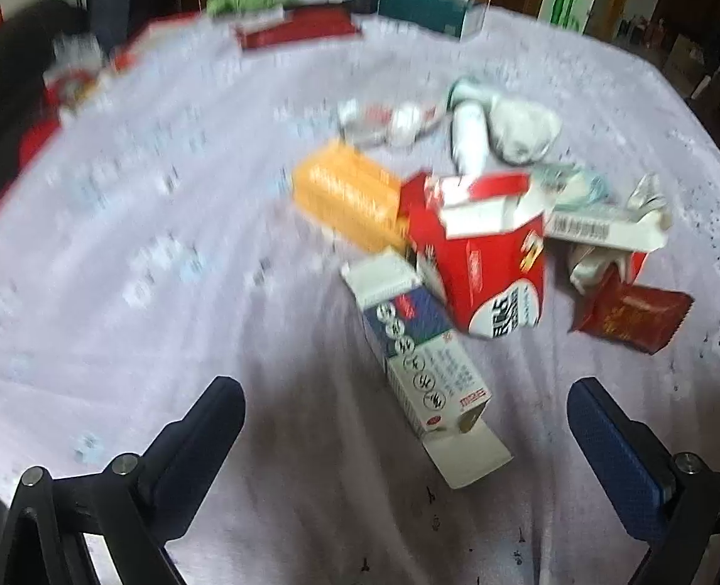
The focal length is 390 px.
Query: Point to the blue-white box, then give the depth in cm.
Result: (425, 354), 17.6 cm
